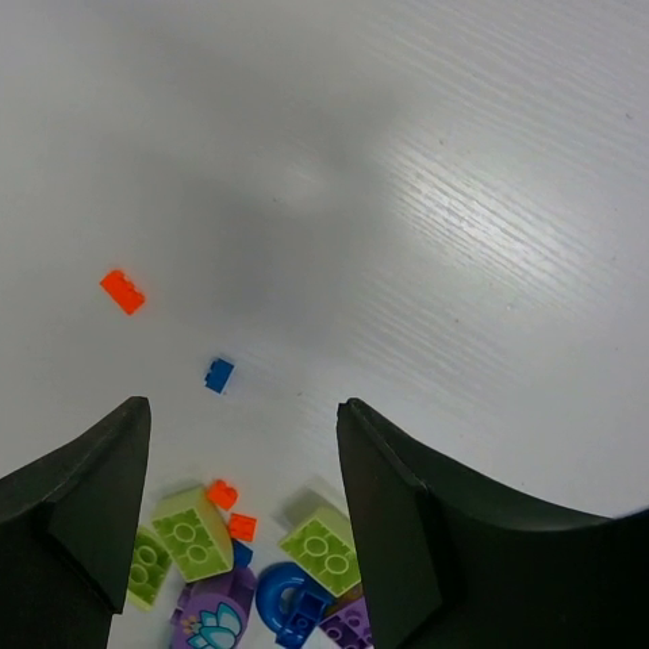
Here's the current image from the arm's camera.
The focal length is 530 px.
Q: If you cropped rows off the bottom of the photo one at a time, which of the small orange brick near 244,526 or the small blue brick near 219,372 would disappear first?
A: the small orange brick
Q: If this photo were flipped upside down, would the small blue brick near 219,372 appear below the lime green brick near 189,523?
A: yes
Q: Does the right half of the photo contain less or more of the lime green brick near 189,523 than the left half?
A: less
